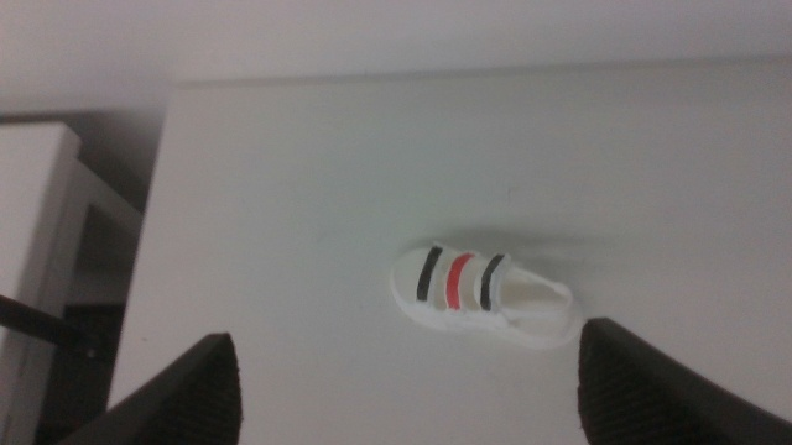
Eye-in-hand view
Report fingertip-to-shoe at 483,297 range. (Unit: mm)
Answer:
Around 242 mm
